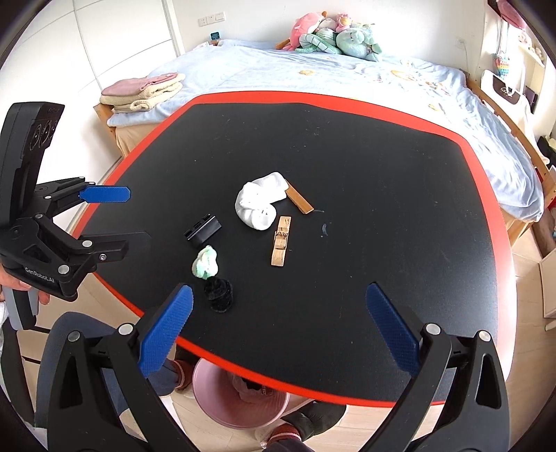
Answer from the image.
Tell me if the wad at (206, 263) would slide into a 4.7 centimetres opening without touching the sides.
Yes
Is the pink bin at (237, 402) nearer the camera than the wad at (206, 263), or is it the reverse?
wad
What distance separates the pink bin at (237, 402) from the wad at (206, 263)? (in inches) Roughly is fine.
20
